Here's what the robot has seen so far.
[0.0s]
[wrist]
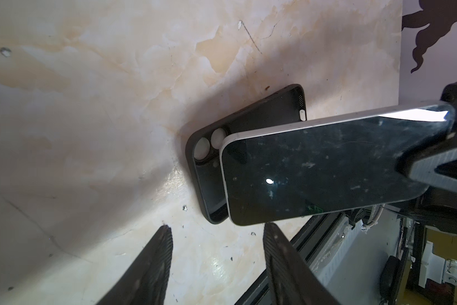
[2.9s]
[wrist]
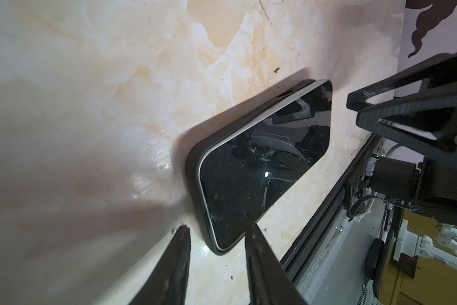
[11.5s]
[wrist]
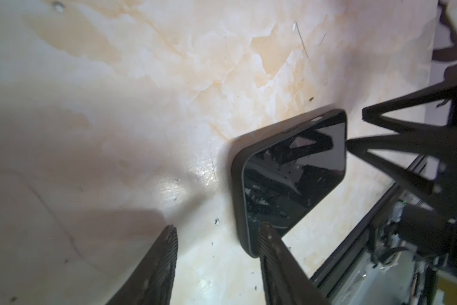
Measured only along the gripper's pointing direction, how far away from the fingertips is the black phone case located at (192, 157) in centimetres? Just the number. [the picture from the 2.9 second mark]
2.1
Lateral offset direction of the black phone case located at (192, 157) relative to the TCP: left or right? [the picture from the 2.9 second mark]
left
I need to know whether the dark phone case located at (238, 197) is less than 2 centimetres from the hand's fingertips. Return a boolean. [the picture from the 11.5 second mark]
False
